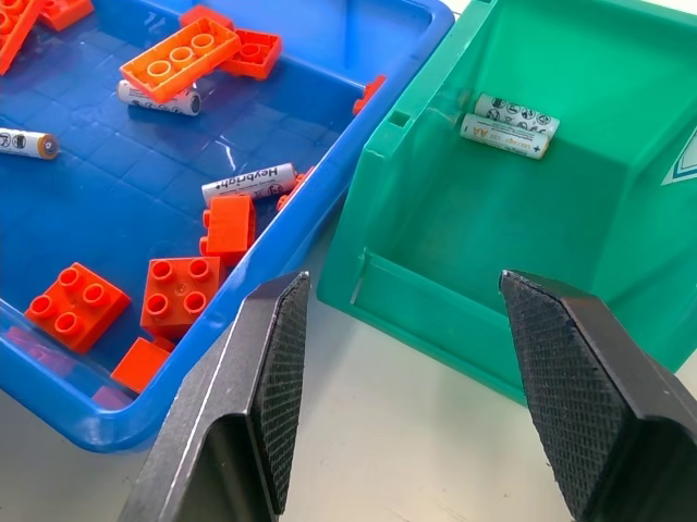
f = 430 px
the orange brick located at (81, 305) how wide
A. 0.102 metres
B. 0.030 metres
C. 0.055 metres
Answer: B
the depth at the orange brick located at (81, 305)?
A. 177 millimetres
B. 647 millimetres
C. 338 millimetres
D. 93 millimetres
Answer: A
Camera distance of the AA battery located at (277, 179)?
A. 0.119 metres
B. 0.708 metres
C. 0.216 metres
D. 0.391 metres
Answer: C
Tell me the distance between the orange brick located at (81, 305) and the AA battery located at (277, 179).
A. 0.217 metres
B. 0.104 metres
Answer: B
